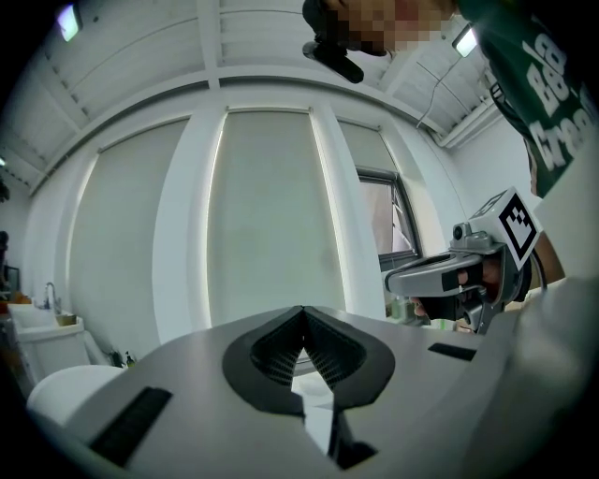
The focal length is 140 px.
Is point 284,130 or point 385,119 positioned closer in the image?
point 284,130

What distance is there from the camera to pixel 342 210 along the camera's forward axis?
76.8cm

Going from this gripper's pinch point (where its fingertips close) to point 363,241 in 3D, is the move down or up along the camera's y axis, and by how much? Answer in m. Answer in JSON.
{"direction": "up", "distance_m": 0.041}

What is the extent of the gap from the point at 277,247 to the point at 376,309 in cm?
58.5

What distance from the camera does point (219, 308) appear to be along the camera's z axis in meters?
0.621

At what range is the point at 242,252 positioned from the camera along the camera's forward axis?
0.707 m

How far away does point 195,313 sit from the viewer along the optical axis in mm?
495

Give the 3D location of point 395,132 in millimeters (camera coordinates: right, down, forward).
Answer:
(957, -1085, 1069)

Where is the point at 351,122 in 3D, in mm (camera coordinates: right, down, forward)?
(511, -1189, 1144)

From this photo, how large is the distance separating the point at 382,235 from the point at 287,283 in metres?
1.004

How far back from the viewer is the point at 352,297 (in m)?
0.710

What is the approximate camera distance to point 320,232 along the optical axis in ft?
2.647

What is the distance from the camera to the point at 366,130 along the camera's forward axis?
1191mm

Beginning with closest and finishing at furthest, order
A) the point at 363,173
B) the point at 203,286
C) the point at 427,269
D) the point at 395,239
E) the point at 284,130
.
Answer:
1. the point at 427,269
2. the point at 203,286
3. the point at 284,130
4. the point at 363,173
5. the point at 395,239

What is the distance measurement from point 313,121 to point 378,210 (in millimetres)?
1012

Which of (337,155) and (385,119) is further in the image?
(385,119)

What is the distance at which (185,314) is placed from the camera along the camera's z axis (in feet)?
1.486

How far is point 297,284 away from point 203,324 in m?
0.506

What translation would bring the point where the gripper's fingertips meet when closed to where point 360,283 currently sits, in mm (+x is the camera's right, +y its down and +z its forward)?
(287, 167, 539)

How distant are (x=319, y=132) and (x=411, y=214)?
3.484ft

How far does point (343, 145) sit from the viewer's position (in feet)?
2.564

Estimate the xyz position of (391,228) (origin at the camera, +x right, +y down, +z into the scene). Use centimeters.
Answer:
(89.0, -10.4, 124.7)

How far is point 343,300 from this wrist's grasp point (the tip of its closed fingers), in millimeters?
738

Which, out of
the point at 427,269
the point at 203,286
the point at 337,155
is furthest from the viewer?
the point at 337,155

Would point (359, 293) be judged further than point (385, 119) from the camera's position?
No

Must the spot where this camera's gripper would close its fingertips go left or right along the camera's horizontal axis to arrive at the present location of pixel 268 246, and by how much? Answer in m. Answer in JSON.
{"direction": "left", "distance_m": 0.181}

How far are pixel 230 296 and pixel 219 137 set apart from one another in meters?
1.091
